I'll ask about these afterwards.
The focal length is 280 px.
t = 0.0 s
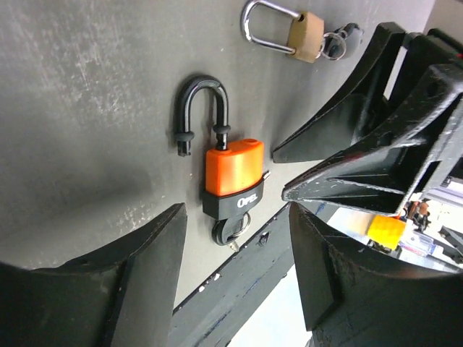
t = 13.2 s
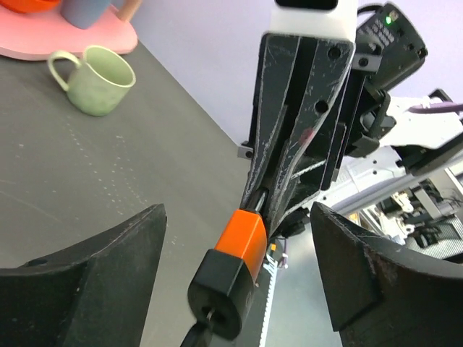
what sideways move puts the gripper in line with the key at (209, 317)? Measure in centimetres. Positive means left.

1.0

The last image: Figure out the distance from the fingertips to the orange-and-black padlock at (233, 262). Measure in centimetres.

4.6

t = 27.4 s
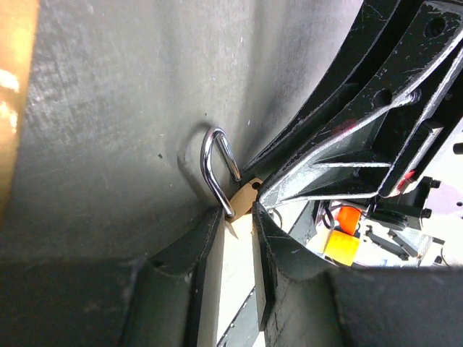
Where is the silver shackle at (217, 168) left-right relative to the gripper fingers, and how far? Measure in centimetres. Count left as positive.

1.0

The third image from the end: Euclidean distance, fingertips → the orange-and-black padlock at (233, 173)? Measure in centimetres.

2.7

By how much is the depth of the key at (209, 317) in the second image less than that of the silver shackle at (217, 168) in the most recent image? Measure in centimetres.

3.2

